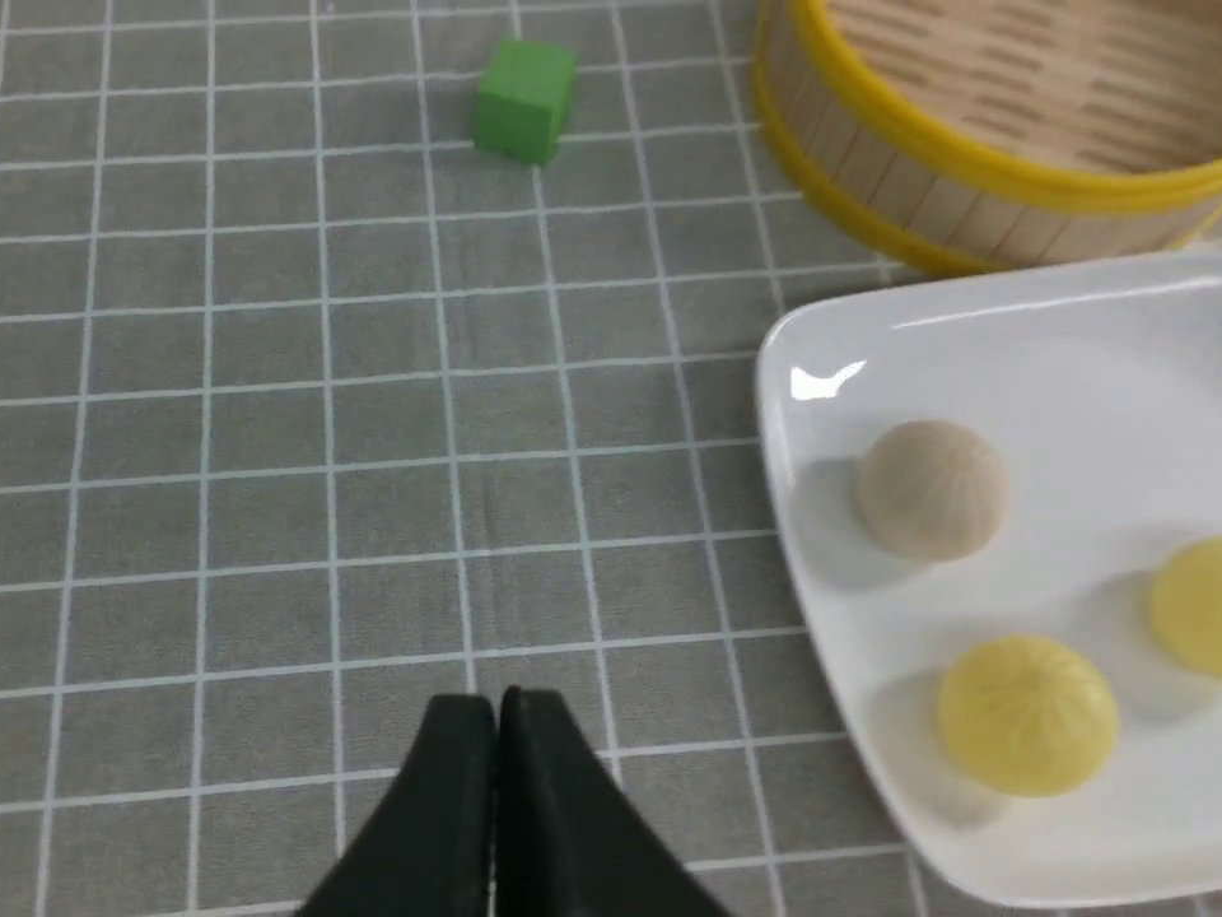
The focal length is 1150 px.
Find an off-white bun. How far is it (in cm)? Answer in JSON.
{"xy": [933, 482], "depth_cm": 41.1}
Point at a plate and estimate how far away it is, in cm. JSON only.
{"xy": [1086, 361], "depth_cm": 48.2}
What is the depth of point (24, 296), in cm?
49.1
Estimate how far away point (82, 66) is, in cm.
55.1
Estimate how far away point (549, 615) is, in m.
0.434
